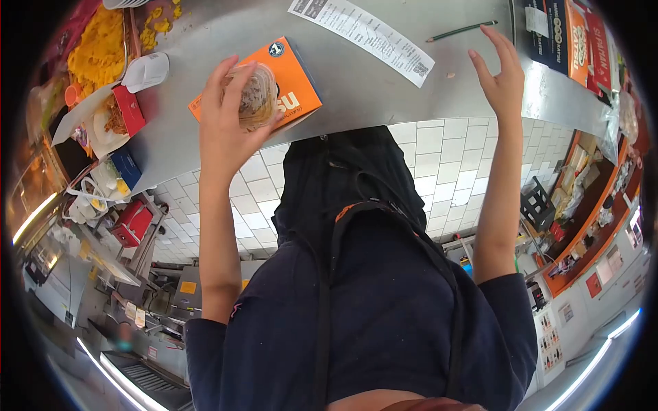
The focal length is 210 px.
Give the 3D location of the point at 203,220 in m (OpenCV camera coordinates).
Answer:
(-0.186, 0.027, 0.259)

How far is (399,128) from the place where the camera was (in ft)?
4.094

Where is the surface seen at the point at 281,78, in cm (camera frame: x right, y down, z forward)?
(-6.8, -15.9, 23.4)

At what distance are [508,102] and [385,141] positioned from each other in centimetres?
35.1

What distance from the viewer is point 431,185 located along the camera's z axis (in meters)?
1.545

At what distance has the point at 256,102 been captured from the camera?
0.695 feet

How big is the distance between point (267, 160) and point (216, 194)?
1.178m

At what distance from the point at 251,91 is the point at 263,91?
0.54 inches

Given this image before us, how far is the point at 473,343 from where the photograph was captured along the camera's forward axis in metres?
0.135

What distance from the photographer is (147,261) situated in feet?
5.140

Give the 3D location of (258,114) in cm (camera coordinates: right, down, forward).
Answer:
(-8.9, -10.2, 22.2)

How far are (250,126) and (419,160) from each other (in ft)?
4.485

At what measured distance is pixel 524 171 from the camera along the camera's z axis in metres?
1.539

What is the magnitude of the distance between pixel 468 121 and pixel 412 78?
125.6 centimetres

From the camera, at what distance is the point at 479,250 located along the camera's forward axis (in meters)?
0.275

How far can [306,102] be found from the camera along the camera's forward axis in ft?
0.838

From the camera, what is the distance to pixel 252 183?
1.465 metres
